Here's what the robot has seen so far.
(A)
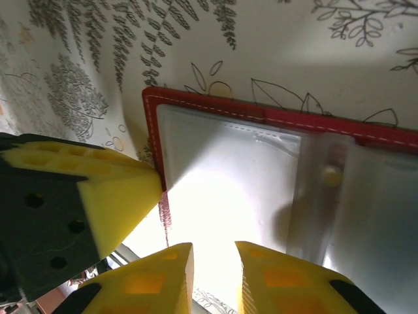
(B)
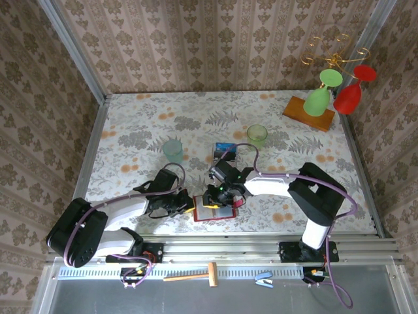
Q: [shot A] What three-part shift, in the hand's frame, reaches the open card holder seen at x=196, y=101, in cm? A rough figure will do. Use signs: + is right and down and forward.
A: (-1, -5, 3)
